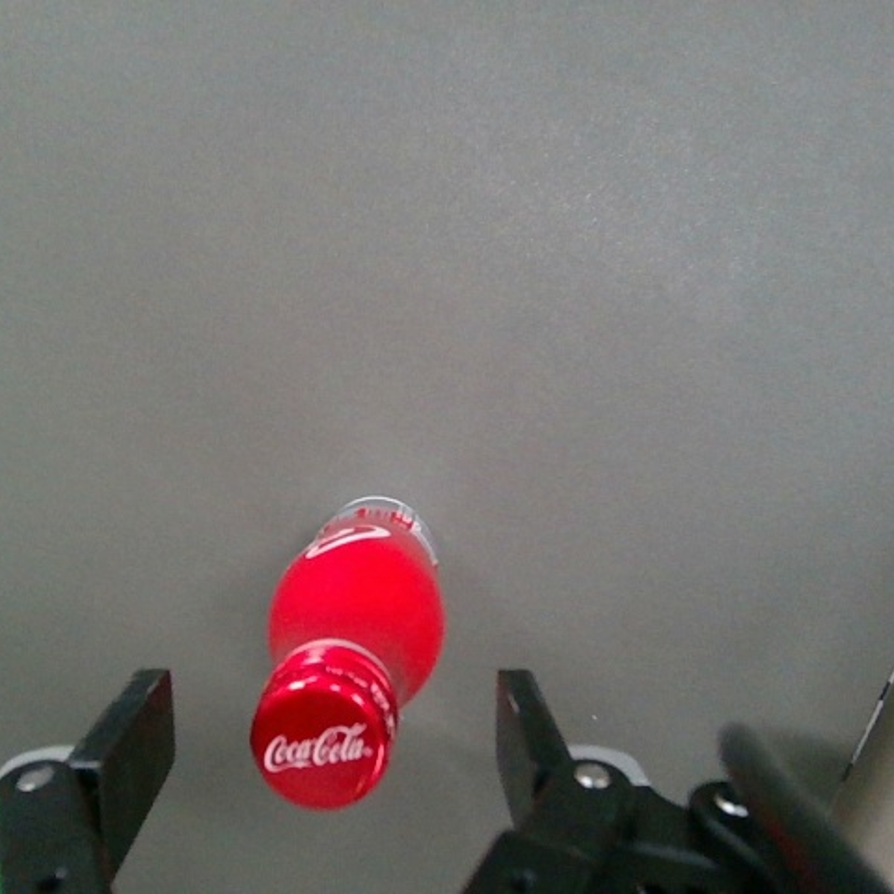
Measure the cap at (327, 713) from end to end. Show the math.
Real span: about 3.0 cm
Opposite edges: (305, 804), (345, 643)
Span in the image = sqrt((345 - 305)^2 + (804 - 643)^2) = 166 px
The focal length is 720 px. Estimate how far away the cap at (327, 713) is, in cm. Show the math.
Depth = focal length * real span / span in the image = 720 * 3.0 / 166 = 13.0 cm
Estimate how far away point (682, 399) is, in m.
0.305
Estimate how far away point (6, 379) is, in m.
0.317
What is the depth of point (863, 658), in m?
0.311
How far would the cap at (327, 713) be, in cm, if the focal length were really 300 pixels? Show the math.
Depth = focal length * real span / span in the image = 300 * 3.0 / 166 = 5.4 cm
